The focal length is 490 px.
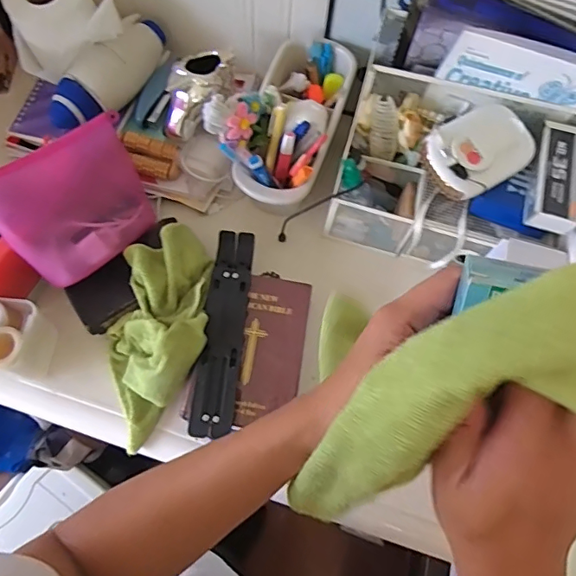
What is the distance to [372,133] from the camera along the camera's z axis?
59.2cm

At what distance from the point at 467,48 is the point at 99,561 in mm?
547

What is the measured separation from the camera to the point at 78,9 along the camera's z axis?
58.5cm

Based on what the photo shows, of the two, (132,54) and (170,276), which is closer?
(170,276)

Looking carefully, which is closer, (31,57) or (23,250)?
(23,250)

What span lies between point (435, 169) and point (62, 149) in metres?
0.409

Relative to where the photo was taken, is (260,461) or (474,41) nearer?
(260,461)

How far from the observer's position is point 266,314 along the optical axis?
1.883ft

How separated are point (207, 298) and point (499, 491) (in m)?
0.390

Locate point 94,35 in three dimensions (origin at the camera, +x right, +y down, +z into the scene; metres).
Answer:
(-0.253, -0.330, 0.598)

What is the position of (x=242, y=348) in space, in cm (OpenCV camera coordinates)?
(-5.2, 6.4, 55.1)

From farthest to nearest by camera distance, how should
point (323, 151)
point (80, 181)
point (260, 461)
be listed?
point (323, 151) → point (80, 181) → point (260, 461)

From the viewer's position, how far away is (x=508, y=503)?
0.764 ft

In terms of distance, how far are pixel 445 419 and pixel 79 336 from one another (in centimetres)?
52.4

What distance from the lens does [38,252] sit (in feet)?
1.735

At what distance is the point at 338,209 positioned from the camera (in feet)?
1.976

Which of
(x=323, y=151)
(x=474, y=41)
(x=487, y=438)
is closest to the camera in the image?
(x=487, y=438)

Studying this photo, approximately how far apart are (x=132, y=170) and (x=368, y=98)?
302 millimetres

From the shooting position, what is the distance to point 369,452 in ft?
0.805

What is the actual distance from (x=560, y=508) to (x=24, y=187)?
0.520 metres

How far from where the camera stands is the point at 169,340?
51.4cm

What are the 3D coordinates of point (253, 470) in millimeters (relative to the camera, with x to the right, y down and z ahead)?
(-22, 108, 308)

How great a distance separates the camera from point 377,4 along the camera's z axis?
542 millimetres
